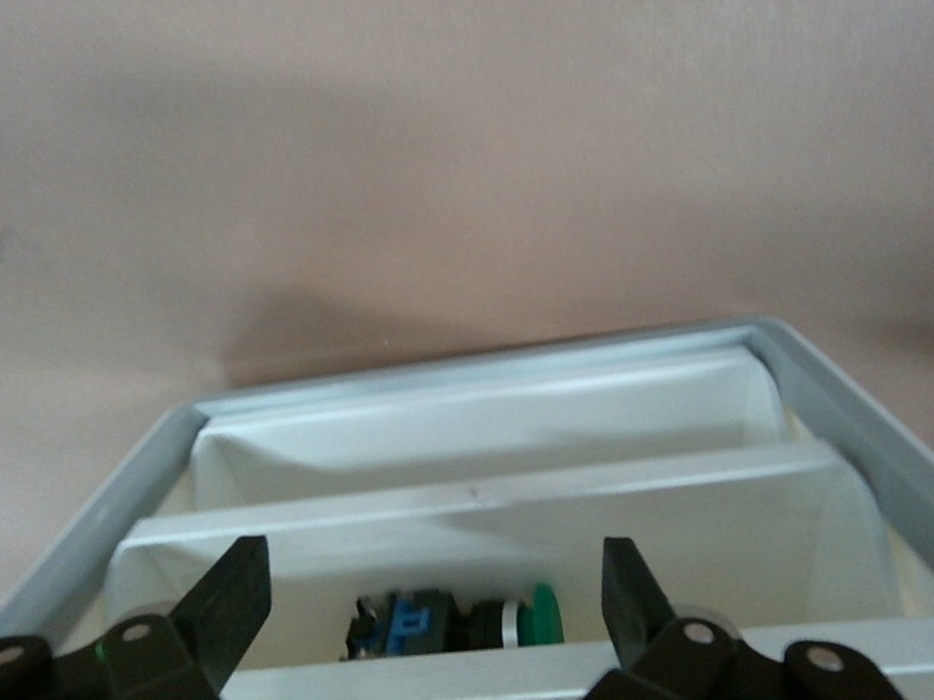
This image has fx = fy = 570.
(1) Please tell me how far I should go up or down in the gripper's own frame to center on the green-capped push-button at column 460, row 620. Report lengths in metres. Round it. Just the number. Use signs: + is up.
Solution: -0.04
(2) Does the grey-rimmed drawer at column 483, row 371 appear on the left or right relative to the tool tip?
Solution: right
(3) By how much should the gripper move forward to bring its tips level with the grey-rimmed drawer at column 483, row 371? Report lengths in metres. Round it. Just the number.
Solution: 0.09
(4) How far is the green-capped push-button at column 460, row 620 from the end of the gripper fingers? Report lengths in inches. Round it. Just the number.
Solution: 2
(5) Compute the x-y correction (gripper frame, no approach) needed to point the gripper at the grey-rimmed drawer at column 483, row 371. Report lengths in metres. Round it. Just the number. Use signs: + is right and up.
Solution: [0.02, 0.05]
